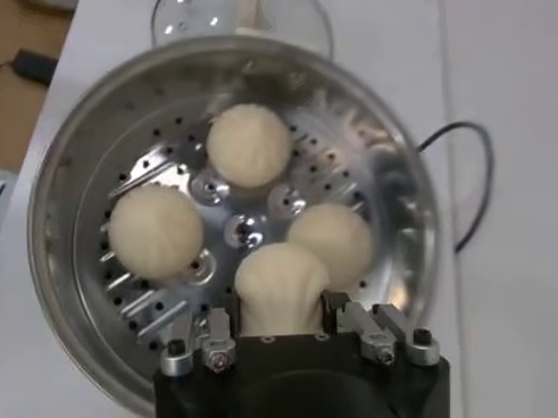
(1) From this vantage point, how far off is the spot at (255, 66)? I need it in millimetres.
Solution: 329 mm.
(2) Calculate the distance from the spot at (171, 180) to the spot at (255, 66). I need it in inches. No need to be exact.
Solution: 5 in.
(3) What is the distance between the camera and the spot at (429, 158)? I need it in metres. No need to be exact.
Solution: 0.59 m.
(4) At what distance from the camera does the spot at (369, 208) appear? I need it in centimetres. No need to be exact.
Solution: 35 cm.
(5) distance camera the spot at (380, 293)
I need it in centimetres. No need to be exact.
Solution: 33 cm.
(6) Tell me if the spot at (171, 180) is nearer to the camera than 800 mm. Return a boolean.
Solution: True
